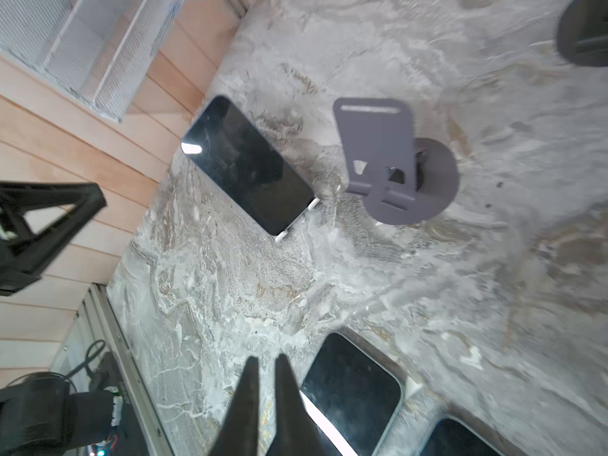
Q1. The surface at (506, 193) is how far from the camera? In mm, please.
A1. 223 mm

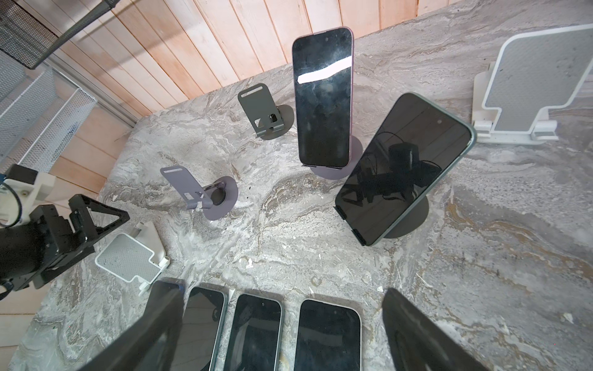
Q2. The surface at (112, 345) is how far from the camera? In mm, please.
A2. 65 mm

